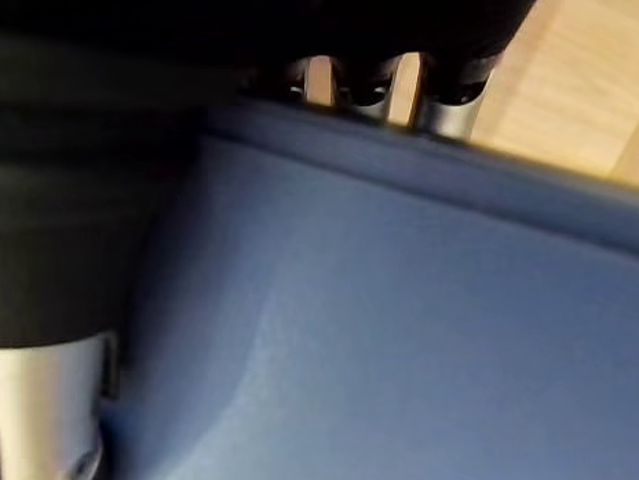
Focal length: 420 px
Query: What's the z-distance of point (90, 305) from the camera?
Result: 7.0 centimeters.
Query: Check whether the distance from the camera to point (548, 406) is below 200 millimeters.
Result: Yes.
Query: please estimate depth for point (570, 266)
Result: 9.0 centimeters.
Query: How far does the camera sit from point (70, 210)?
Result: 6.2 centimeters.
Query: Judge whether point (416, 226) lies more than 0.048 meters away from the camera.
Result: Yes.
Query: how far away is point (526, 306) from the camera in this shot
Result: 9.1 centimeters.
